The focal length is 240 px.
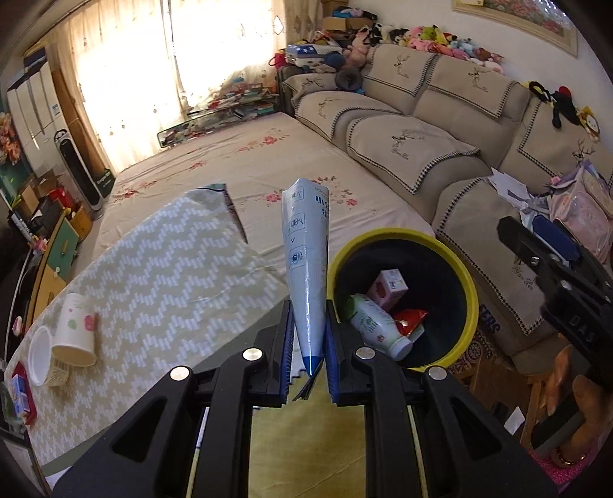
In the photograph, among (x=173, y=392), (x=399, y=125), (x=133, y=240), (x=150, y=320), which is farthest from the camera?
(x=399, y=125)

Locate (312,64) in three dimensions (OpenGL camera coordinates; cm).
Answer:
(7.6, 167.1, -161.3)

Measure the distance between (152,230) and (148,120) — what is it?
2.442 m

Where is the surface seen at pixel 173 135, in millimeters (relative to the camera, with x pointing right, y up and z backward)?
(-1297, 1169, -1875)

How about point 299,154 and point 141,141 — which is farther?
point 141,141

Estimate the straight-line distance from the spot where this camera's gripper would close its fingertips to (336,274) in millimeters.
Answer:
198

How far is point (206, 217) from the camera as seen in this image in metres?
0.323

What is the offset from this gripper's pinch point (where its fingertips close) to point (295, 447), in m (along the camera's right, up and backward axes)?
(-0.008, -0.140, -0.028)

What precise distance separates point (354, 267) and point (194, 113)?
2466 millimetres

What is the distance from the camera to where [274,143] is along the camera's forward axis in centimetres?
160.6

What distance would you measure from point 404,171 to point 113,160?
2765mm

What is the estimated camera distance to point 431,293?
1.247 ft

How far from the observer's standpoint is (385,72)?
4.593 ft

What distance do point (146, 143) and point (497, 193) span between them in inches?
115.10

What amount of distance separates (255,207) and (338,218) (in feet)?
1.354

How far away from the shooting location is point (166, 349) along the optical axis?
0.218 meters

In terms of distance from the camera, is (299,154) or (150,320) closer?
(150,320)

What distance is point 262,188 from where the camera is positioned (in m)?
1.253

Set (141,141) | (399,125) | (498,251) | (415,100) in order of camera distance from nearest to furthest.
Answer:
(498,251) < (399,125) < (415,100) < (141,141)

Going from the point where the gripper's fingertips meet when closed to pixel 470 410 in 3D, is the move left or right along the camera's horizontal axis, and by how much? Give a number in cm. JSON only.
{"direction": "right", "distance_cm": 4.7}

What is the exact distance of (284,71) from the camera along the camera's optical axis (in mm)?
1734

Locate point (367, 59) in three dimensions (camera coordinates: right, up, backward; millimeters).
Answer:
(568, 1730, -1537)

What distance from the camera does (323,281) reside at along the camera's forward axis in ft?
0.371

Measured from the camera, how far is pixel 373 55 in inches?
56.58

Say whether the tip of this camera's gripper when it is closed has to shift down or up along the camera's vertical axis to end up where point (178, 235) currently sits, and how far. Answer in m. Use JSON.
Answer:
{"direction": "up", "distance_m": 0.059}

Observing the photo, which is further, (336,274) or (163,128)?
(163,128)

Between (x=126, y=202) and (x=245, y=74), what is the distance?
5.914 ft
